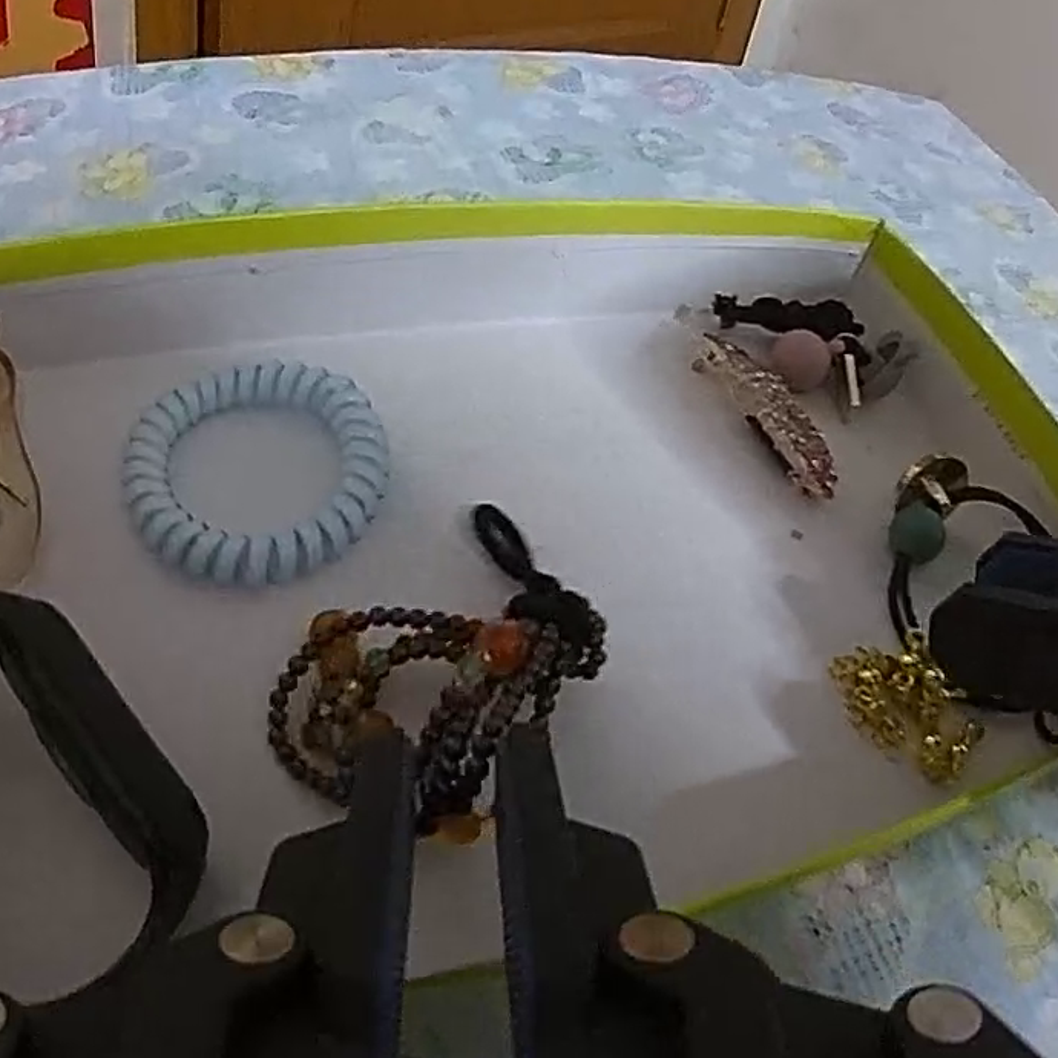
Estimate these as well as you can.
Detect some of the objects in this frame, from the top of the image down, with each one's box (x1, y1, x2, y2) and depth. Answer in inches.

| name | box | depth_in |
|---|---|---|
| light blue coil hair tie | [123, 360, 391, 586] | 6.6 |
| beaded bracelet | [267, 504, 606, 843] | 5.9 |

